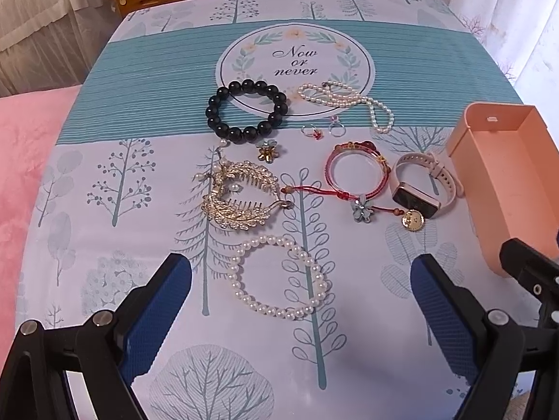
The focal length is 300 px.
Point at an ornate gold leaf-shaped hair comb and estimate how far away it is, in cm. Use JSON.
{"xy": [237, 216], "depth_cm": 24.5}
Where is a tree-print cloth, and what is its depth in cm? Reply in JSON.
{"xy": [237, 382], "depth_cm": 18.1}
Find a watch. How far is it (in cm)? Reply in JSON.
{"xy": [407, 196], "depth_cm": 24.8}
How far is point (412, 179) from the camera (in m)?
0.277
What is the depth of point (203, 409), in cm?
16.5
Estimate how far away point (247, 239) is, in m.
0.245
